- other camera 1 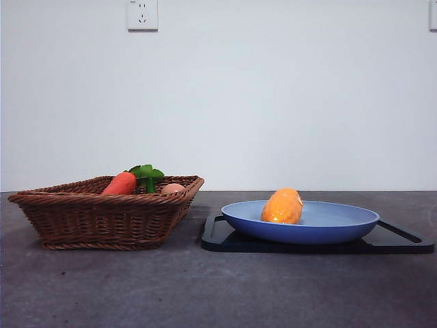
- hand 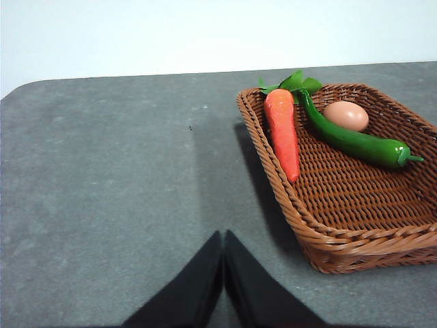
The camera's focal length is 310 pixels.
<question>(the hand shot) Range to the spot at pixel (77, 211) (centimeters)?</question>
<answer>Looks like 32.3 cm.</answer>
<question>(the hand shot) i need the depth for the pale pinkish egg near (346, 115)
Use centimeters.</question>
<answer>I'd estimate 40.7 cm.</answer>
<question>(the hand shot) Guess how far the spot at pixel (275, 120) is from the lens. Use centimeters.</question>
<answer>Roughly 37.8 cm.</answer>
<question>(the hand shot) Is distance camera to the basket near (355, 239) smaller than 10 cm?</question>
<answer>No.</answer>
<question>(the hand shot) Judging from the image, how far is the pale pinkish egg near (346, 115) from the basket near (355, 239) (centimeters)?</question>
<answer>Looks like 24.9 cm.</answer>
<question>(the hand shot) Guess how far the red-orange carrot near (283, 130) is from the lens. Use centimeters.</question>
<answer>I'd say 36.5 cm.</answer>
